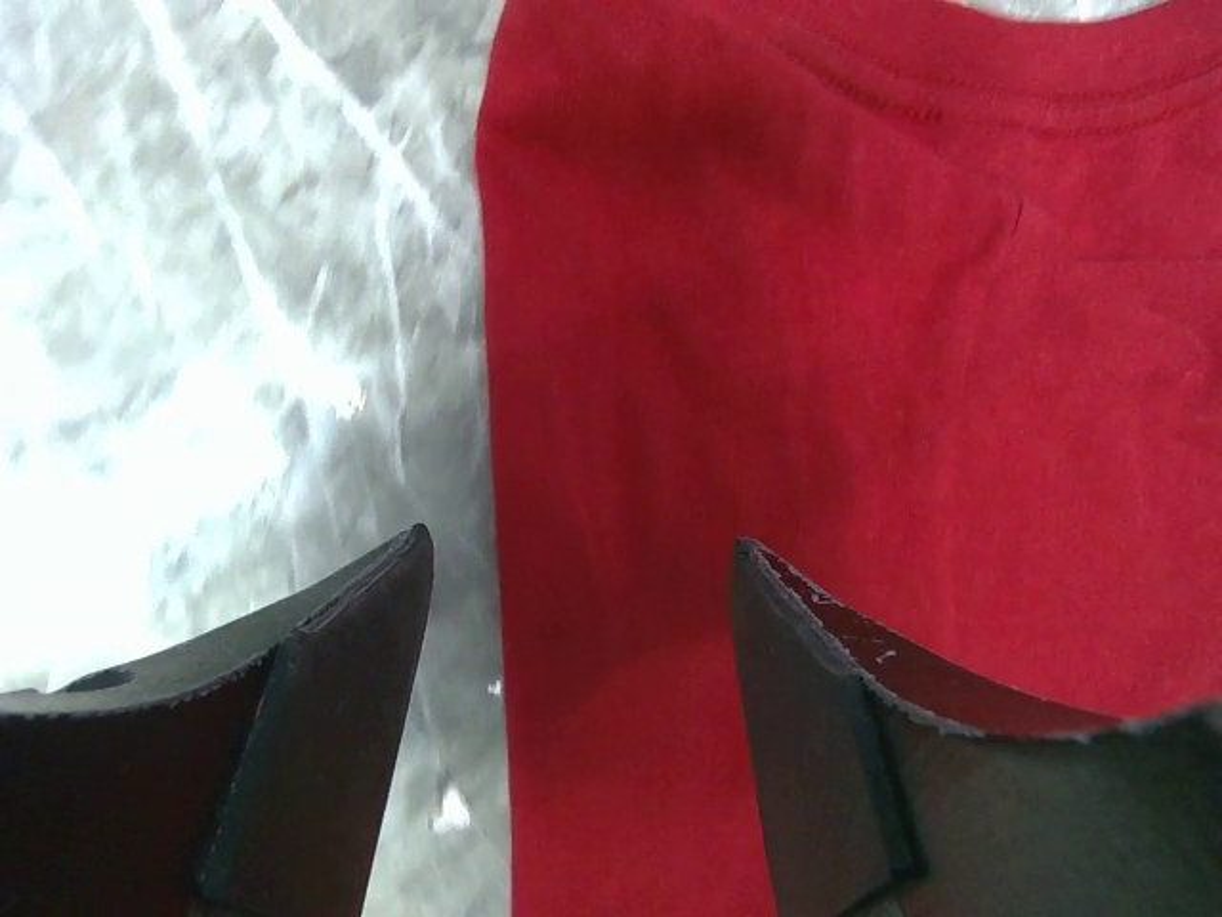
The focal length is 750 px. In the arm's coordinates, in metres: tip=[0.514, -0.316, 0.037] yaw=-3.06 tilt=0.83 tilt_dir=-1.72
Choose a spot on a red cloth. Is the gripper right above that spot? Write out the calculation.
Red cloth: pixel (854, 277)
Going straight down, the gripper lands at: (568, 542)
Offset right in the picture: about 0.064 m
Offset up in the picture: about 0.059 m
Picture right, in the arm's axes = (cos(yaw), sin(yaw)) = (cos(-3.06), sin(-3.06)) = (-0.997, -0.082)
Picture up, in the arm's axes = (-sin(yaw), cos(yaw)) = (0.082, -0.997)
Move = offset right * picture right + offset up * picture up = 0.064 * (-0.997, -0.082) + 0.059 * (0.082, -0.997) = (-0.059, -0.064) m
Goal = tip + move = (0.514, -0.316) + (-0.059, -0.064) = (0.455, -0.380) m
Length of the move = sqrt((-0.059)^2 + (-0.064)^2) = 0.087 m
Lined up (within 0.02 m)? 0.087 >= 0.02, so no
